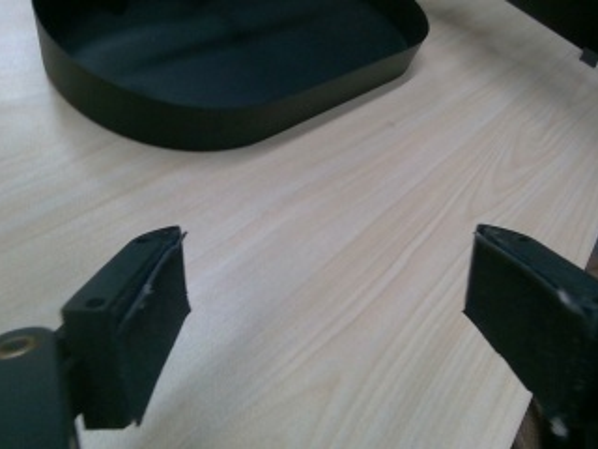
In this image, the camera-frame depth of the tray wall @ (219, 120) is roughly 196mm.
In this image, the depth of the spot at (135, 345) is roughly 71mm.
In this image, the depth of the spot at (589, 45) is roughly 518mm.
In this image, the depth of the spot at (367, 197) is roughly 230mm.
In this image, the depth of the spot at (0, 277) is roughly 144mm.
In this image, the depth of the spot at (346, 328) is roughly 177mm.
